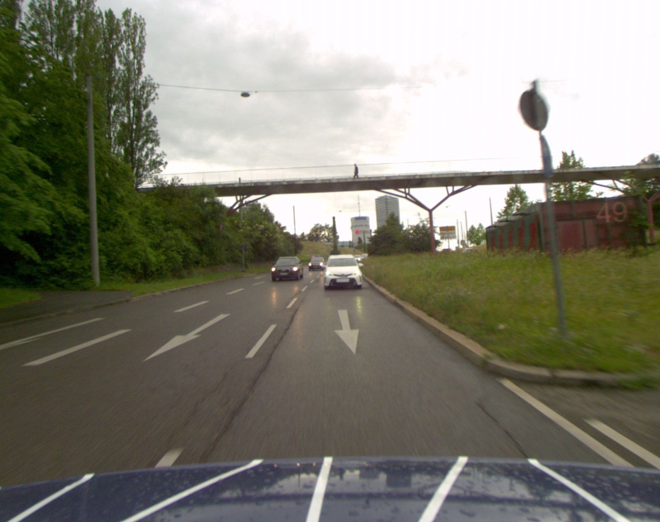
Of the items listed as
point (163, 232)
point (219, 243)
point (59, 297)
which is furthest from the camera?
point (219, 243)

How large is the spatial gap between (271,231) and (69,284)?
29.5 metres

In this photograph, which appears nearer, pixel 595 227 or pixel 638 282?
pixel 638 282

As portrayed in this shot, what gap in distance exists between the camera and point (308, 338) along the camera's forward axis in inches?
320

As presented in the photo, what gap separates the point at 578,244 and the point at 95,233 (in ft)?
77.5

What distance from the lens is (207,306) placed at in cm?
1397

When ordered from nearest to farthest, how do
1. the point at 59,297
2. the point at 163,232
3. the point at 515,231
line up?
the point at 59,297
the point at 515,231
the point at 163,232

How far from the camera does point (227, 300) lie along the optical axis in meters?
15.7

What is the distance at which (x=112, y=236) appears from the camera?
22.5m

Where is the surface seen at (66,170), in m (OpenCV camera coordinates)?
(-13.89, -4.75, 20.98)

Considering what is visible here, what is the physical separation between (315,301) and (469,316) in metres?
7.29

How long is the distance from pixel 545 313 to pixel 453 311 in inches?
75.1

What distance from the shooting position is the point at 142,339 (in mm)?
8624

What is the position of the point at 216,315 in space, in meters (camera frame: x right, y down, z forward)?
(-3.32, 1.58, 11.72)

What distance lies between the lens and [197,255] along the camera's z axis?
96.2ft

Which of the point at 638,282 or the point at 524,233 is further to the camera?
the point at 524,233

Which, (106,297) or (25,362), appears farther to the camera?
(106,297)

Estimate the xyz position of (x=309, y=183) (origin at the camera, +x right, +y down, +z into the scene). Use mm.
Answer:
(-1828, -7091, 36131)

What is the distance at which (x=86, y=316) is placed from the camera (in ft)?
41.1

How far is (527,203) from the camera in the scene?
7125cm

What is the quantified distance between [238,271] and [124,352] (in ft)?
105

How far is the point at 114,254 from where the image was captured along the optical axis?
885 inches

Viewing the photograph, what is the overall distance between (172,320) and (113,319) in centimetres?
216
